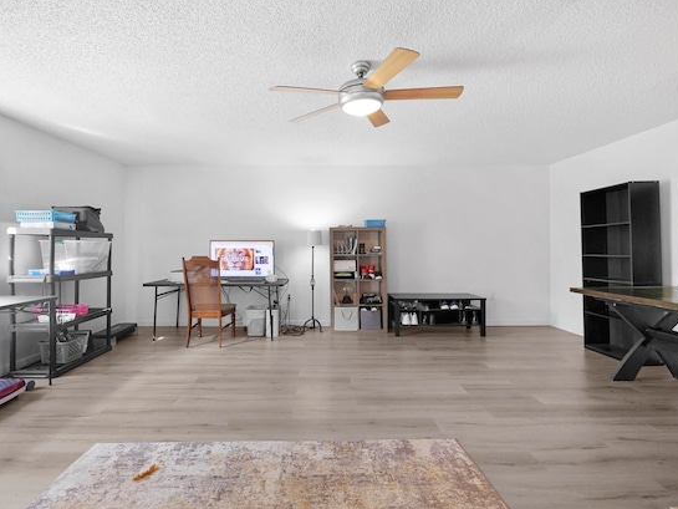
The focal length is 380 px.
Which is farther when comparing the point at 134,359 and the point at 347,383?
the point at 134,359

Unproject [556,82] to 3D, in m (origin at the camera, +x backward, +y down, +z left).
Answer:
(-2.89, -1.27, -1.60)

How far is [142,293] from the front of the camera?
17.6 ft

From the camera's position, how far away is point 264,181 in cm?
546

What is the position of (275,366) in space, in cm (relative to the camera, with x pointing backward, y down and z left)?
(-362, 108, 62)

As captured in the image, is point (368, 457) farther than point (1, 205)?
No

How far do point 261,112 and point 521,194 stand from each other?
4106 mm

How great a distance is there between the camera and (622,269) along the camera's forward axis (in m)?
4.41

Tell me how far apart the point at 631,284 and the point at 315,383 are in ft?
10.7

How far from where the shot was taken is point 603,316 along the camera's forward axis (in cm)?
444

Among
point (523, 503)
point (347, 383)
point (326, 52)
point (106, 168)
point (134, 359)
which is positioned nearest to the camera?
point (523, 503)

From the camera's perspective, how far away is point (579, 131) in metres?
4.09

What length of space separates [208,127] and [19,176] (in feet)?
6.09

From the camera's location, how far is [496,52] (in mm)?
2428

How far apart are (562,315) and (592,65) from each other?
3.76 m

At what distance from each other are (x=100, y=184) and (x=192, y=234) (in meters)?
1.32

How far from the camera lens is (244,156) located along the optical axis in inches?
190

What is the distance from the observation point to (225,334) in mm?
4986

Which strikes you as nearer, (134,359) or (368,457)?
(368,457)

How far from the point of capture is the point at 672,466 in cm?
206

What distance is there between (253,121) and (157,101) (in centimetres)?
85

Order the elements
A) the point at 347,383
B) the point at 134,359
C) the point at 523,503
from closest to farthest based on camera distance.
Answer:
the point at 523,503
the point at 347,383
the point at 134,359

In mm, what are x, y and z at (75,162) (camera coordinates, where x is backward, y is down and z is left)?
(-4243, -1077, 3091)
